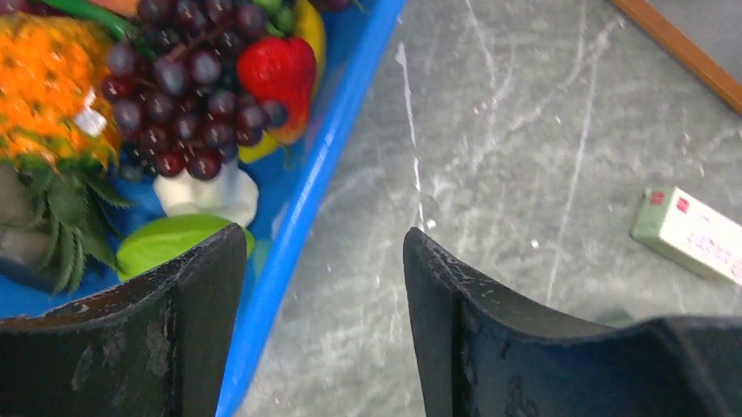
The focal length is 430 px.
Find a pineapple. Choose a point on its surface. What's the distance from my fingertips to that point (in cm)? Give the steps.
Where the fingertips would meet: pixel (323, 233), depth ≈ 14.9 cm
Pineapple: pixel (33, 57), depth ≈ 25.2 cm
Ahead = object depth - fingertip depth = 25.2 - 14.9 = 10.3 cm
Right of the fingertips ≈ -17.8 cm
Down from the fingertips ≈ -9.2 cm
Straight-line distance = √(ahead² + right² + down²) = √(10.3² + (-17.8)² + (-9.2)²) = 22.5 cm
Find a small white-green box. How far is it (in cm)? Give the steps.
Position in the image: (682, 229)
Edges: (681, 264), (710, 208)
Size in pixels = √((710 - 681)² + (264 - 208)²) = 63 px
Real size ≈ 6.3 cm
Distance from the camera = focal length · real size / size in pixels = 430 · 6.3 / 63 = 43.0 cm
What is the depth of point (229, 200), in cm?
34.9
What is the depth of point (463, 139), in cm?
41.6
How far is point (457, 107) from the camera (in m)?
0.418
